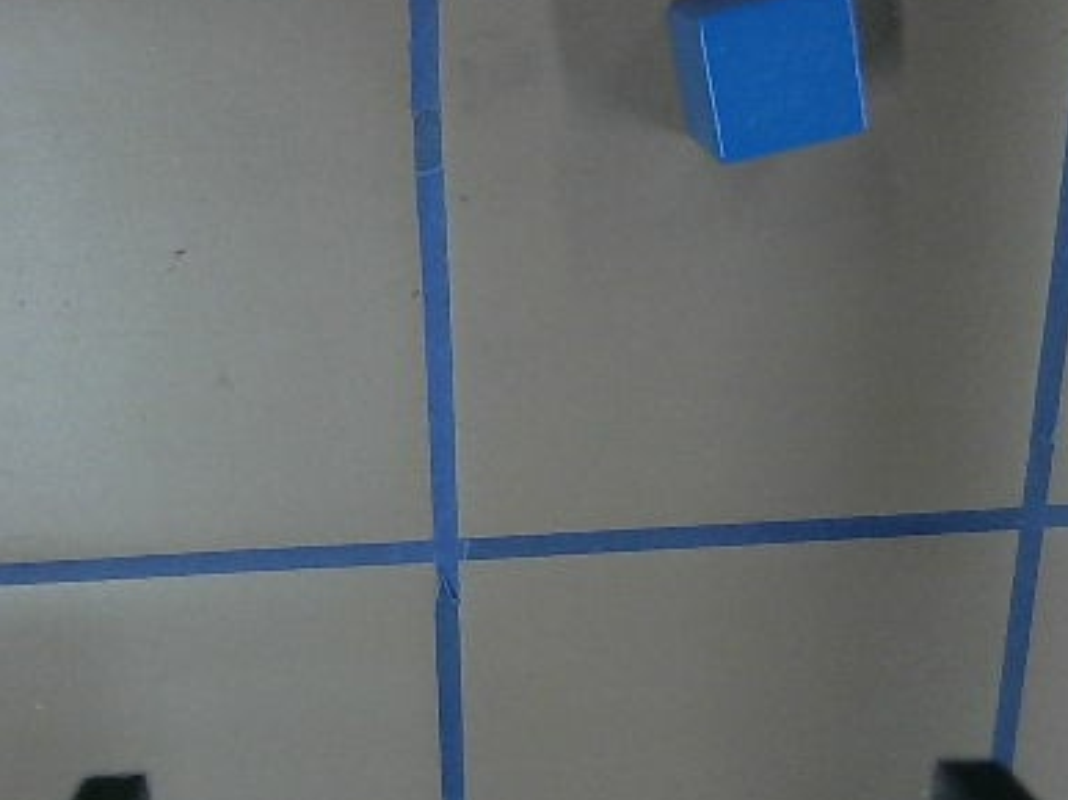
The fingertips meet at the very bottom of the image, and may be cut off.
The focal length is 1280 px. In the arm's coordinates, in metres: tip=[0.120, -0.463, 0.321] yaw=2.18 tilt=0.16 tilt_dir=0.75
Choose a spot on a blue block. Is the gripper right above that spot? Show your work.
Blue block: at (768, 51)
Where the gripper would land: (450, 258)
Error right in the picture ≈ 0.101 m
Error up in the picture ≈ 0.076 m
Picture right, in the arm's axes = (cos(yaw), sin(yaw)) = (cos(2.18), sin(2.18)) = (-0.572, 0.820)
Picture up, in the arm's axes = (-sin(yaw), cos(yaw)) = (-0.820, -0.572)
Move = error right × picture right + error up × picture up = 0.101 × (-0.572, 0.820) + 0.076 × (-0.820, -0.572) = (-0.120, 0.039) m
Target = tip + move = (0.120, -0.463) + (-0.120, 0.039) = (0.000, -0.424) m
Distance to move = √((-0.120)² + 0.039²) = 0.126 m
Lined up (within 0.02 m)? 0.126 ≥ 0.02, so no
